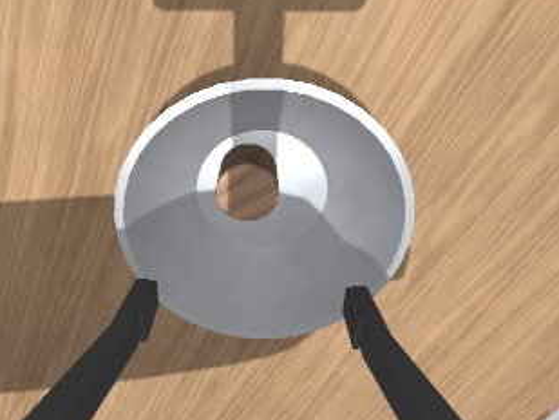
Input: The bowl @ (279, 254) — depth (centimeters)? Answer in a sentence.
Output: The distance between the lens and the bowl @ (279, 254) is 17.7 cm.
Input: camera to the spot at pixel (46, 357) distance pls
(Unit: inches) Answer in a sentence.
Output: The camera sees the spot at pixel (46, 357) at a depth of 8.2 in.
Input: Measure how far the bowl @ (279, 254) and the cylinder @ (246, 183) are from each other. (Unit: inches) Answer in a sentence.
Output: In the real scene, the bowl @ (279, 254) and the cylinder @ (246, 183) are separated by 1.9 in, point to point.
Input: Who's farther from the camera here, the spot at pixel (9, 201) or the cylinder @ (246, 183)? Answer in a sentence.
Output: In terms of distance to the camera, between the spot at pixel (9, 201) and the cylinder @ (246, 183) the larger belongs to the spot at pixel (9, 201).
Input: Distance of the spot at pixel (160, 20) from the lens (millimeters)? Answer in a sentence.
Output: The spot at pixel (160, 20) sits 134 mm from the camera.
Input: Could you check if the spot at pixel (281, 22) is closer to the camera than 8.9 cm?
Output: no
